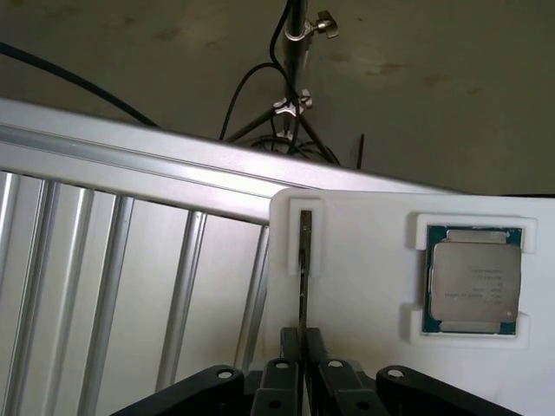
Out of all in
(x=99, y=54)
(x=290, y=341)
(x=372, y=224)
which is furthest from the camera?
(x=99, y=54)

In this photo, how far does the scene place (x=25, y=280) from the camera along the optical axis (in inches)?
7.23

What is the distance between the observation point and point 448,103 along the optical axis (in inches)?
40.56

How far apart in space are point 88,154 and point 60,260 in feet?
0.20

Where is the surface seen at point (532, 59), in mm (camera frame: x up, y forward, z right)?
(468, 1034, 781)

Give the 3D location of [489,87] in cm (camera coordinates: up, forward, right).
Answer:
(37.9, 103.2, 65.0)

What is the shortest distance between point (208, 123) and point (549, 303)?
3.189 feet

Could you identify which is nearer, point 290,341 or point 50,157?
point 290,341

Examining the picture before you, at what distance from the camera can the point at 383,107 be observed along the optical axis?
102.9 centimetres

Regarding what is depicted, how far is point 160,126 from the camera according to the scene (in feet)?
3.37

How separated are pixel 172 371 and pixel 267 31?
1.05 m

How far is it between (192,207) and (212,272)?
37 millimetres

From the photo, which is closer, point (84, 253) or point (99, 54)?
point (84, 253)

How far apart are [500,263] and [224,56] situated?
1034mm

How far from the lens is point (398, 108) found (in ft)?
3.38

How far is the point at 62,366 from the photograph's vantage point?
185mm

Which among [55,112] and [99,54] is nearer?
[55,112]

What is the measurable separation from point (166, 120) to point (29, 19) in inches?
20.38

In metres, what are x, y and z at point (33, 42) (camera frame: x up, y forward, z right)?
(0.514, 1.025, -0.739)

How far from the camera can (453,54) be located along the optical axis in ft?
3.38

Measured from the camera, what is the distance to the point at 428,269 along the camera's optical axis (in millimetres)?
164

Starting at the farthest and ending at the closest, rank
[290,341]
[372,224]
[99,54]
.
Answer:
1. [99,54]
2. [372,224]
3. [290,341]

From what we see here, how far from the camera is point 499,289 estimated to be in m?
0.16
